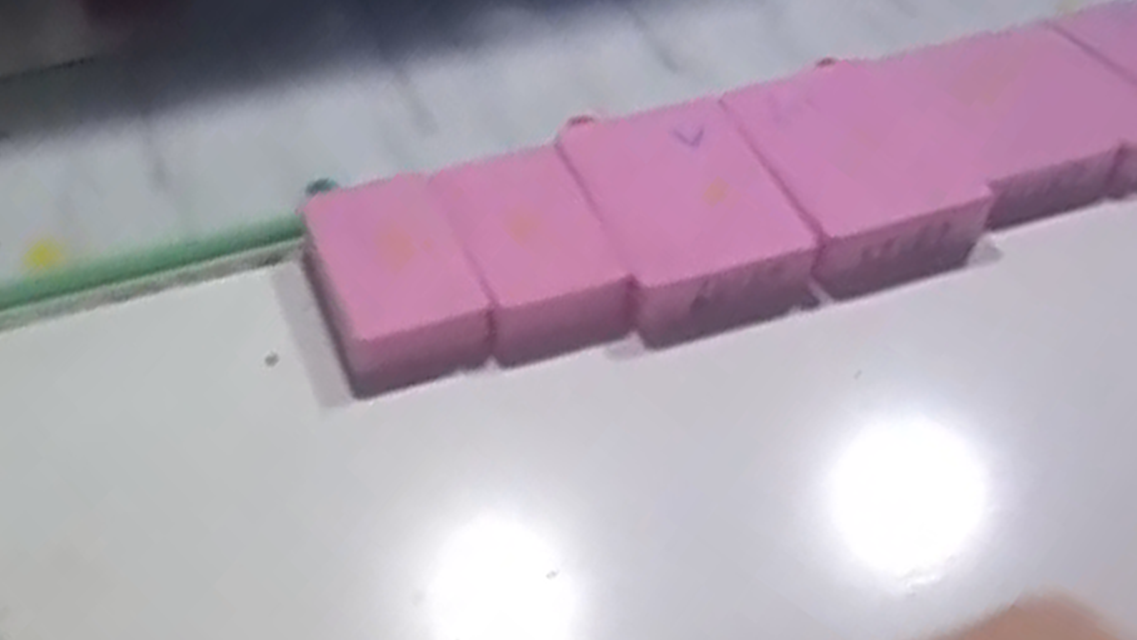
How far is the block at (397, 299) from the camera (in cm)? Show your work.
Endpoints: (364, 183), (430, 380)
True span: about 6.6 cm
Span in the image = sqrt((430 - 364)^2 + (380 - 183)^2) = 208 px
Focal length: about 1320 px
Depth = focal length * true span / span in the image = 1320 * 6.6 / 208 = 41.9 cm
